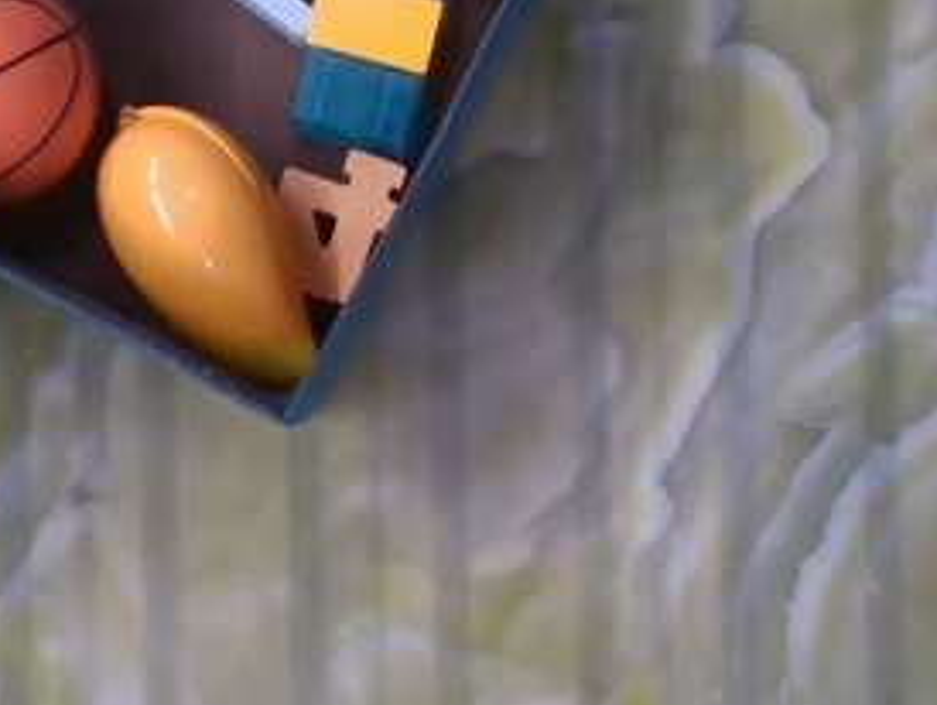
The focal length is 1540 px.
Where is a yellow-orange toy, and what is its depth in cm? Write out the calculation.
Location: (193, 220)
Opposite edges: (139, 282), (277, 213)
Size in the image = sqrt((277 - 139)^2 + (282 - 213)^2) = 154 px
Real size: about 3.9 cm
Depth = focal length * real size / size in the image = 1540 * 3.9 / 154 = 39.0 cm
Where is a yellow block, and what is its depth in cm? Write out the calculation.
Location: (374, 25)
Opposite edges: (312, 7), (435, 37)
Size in the image = sqrt((435 - 312)^2 + (37 - 7)^2) = 127 px
Real size: about 3.3 cm
Depth = focal length * real size / size in the image = 1540 * 3.3 / 127 = 40.0 cm
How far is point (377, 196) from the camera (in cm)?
41.1
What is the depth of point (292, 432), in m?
0.43
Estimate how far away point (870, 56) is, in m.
0.43
